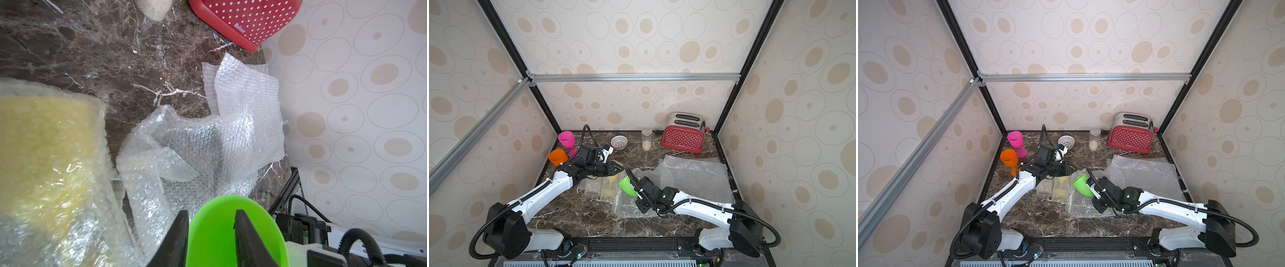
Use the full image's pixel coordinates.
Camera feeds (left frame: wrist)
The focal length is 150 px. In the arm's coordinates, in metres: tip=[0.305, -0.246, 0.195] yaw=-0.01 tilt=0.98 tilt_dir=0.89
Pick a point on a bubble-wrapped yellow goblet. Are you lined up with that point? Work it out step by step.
Bubble-wrapped yellow goblet: at (46, 149)
Spot straight below the gripper: (146, 197)
Gap right in the picture ≈ -0.087 m
Gap up in the picture ≈ 0.043 m
Picture right, in the arm's axes = (cos(yaw), sin(yaw)) = (cos(-0.01), sin(-0.01)) = (1.000, -0.010)
Picture up, in the arm's axes = (-sin(yaw), cos(yaw)) = (0.010, 1.000)
Move = gap right × picture right + gap up × picture up = -0.087 × (1.000, -0.010) + 0.043 × (0.010, 1.000) = (-0.087, 0.044) m
Goal = tip + move = (0.305, -0.246) + (-0.087, 0.044) = (0.218, -0.202) m
Distance to move = √((-0.087)² + 0.044²) = 0.097 m
Lined up (within 0.02 m)? 0.097 ≥ 0.02, so no
